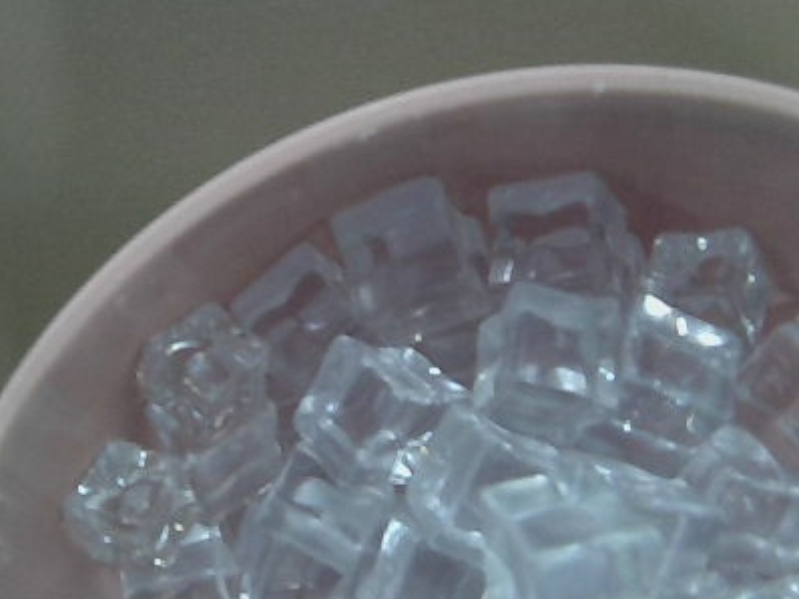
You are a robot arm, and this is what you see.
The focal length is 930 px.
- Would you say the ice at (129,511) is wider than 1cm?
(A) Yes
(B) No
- (A) Yes
